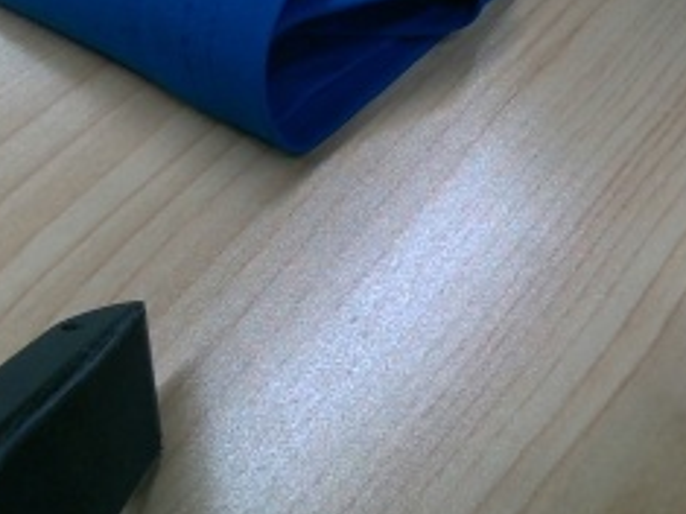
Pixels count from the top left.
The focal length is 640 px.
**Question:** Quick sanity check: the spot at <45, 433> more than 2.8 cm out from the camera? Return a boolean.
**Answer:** true

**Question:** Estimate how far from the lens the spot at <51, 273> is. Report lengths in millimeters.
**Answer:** 117 mm

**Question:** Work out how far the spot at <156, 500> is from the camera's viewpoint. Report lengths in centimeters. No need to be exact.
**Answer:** 10 cm

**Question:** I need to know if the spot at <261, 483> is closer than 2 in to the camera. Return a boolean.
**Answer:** false

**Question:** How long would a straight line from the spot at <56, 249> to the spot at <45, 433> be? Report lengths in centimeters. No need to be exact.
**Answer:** 6 cm

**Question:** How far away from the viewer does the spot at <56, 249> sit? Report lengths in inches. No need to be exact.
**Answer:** 5 in

